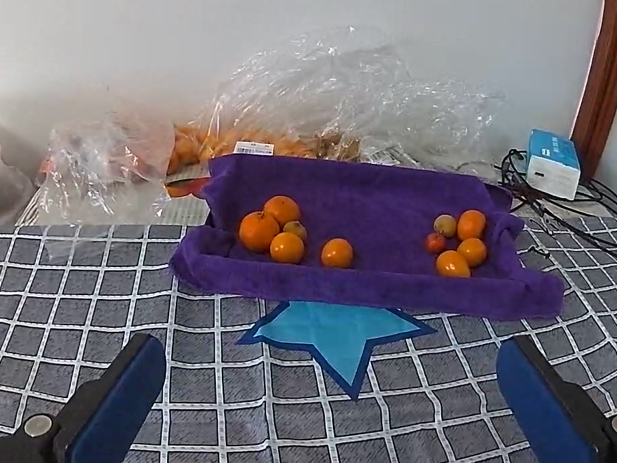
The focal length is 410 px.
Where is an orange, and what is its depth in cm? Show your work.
Location: (258, 229)
Opposite edges: (246, 248), (268, 214)
Size in pixels = sqrt((268 - 246)**2 + (248 - 214)**2) = 40 px
True size ~ 4.0 cm
Depth = focal length * true size / size in pixels = 410 * 4.0 / 40 = 41.0 cm
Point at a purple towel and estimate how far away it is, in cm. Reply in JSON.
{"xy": [384, 208], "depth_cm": 50.9}
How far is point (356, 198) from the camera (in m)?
0.523
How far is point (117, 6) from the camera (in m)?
0.489
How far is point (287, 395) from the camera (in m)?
0.296
